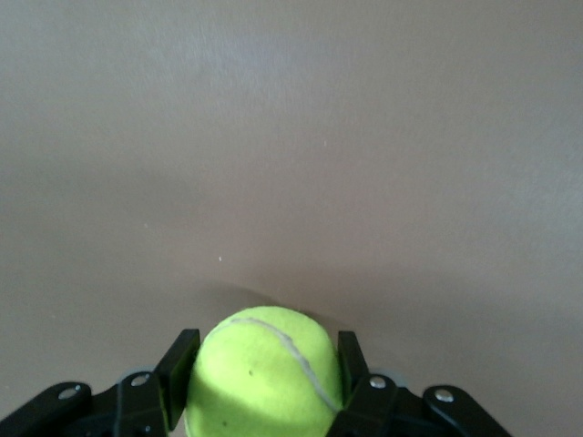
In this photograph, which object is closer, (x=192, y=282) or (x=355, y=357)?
(x=355, y=357)

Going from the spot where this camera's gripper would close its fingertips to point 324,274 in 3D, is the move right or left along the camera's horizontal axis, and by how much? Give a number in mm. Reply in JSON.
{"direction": "right", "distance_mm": 25}

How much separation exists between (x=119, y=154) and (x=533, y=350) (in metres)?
0.21

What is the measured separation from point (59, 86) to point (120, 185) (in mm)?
55

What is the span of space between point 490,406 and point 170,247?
16.9cm

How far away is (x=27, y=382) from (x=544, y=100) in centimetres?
28.2

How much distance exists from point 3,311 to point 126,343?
6.5 cm

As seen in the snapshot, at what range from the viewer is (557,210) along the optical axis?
15.5 cm

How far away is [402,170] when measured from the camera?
0.16m

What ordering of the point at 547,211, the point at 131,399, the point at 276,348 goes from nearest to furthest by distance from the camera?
the point at 131,399, the point at 276,348, the point at 547,211

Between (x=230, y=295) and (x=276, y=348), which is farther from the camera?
(x=230, y=295)

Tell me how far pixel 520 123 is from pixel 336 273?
0.10 metres

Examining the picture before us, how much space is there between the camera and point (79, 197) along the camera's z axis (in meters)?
0.17

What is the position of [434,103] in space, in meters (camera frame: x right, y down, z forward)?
(0.062, -0.052, 0.155)

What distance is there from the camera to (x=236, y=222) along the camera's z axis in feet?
0.54

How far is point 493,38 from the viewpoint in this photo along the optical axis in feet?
0.50

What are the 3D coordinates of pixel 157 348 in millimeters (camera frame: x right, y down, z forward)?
(-68, 64, 173)

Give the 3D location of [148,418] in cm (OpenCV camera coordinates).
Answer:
(-3.8, 5.1, 9.1)

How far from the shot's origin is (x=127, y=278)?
0.561ft

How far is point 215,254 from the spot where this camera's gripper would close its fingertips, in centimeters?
5.1

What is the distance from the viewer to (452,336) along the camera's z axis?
0.535ft

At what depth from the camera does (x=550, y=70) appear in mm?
151

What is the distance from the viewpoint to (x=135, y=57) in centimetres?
16.2

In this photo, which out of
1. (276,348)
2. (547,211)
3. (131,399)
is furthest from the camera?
(547,211)

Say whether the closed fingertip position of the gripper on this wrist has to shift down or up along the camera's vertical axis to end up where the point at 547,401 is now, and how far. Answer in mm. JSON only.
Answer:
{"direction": "down", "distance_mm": 25}

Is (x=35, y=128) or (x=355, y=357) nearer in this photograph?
(x=355, y=357)

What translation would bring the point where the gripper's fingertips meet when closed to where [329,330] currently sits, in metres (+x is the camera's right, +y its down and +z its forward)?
(0.028, -0.008, 0.003)
